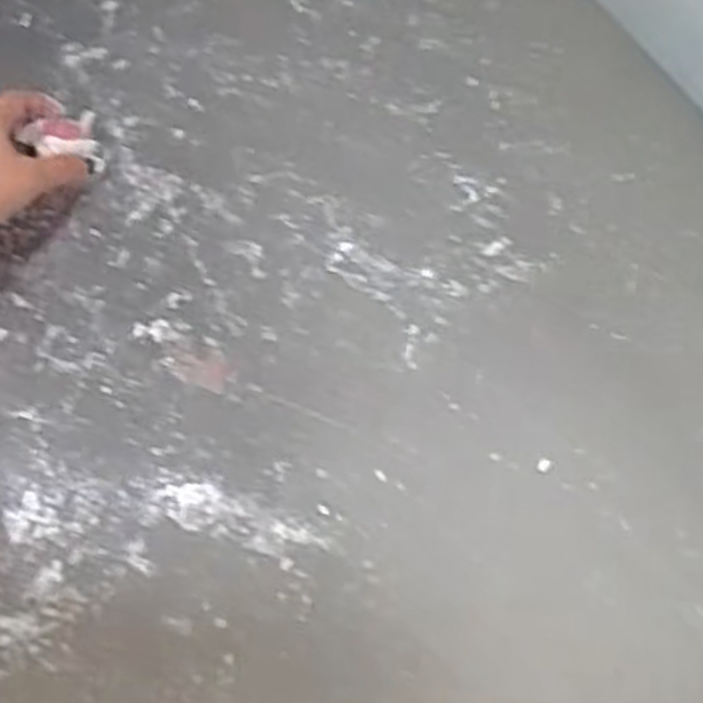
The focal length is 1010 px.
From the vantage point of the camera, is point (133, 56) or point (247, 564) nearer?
point (247, 564)

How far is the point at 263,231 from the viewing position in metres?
0.672

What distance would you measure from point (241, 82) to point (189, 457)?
1.041 ft

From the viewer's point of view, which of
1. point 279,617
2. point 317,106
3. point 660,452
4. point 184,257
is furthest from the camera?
point 317,106

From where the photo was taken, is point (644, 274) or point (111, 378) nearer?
point (111, 378)

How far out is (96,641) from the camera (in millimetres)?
528

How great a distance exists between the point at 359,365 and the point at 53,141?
0.252 m

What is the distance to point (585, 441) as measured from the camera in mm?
600

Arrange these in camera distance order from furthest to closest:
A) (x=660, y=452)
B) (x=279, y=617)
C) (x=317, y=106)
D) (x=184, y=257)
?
(x=317, y=106), (x=184, y=257), (x=660, y=452), (x=279, y=617)

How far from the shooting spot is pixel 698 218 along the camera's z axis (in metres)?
0.703

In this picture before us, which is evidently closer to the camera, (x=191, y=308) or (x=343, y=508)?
(x=343, y=508)

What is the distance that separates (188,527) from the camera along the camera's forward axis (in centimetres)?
56.3

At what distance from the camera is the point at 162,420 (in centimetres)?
59.5

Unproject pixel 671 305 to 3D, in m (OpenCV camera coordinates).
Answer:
(0.211, -0.030, 0.657)

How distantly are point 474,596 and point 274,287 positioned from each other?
0.229 metres

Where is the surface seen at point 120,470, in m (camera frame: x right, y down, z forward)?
(-0.126, 0.063, 0.576)

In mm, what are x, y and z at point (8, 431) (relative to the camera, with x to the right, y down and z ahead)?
(-190, 43, 587)

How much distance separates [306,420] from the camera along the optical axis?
59.8 cm

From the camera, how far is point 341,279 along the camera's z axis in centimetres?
65.9

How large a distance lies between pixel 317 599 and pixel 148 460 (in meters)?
0.122

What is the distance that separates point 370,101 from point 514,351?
248mm

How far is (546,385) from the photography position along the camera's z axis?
2.031 feet

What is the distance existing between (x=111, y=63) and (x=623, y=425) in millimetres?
457
